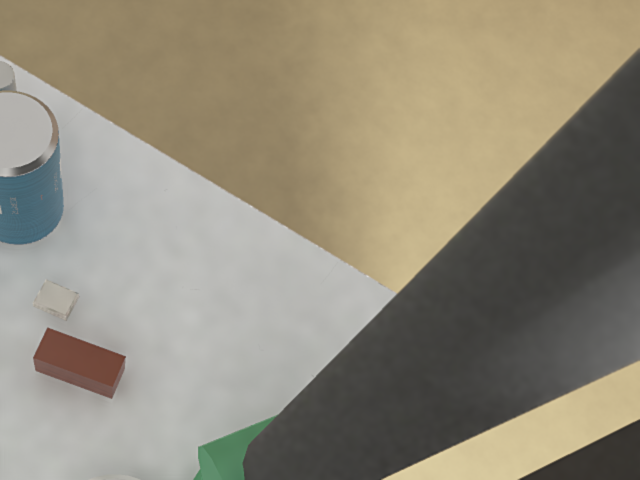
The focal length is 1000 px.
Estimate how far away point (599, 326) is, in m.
0.202
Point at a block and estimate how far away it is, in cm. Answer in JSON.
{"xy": [79, 363], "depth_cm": 70.3}
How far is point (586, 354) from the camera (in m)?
0.216
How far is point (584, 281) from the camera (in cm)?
19.3
